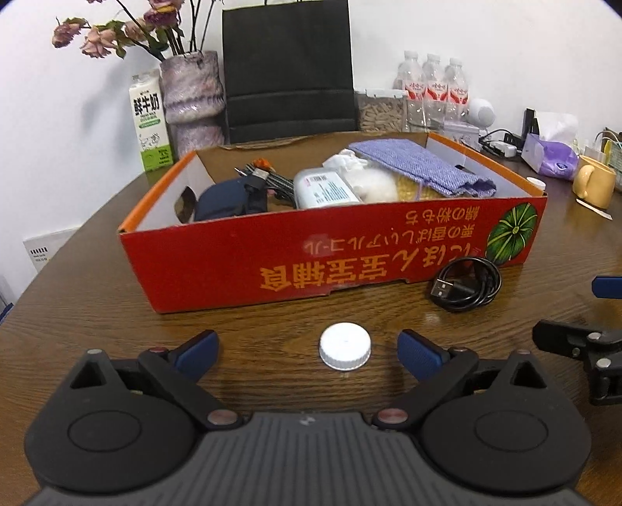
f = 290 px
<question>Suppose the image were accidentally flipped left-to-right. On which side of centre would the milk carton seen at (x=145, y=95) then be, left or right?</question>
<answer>right</answer>
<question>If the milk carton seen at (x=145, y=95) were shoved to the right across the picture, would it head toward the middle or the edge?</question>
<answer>the middle</answer>
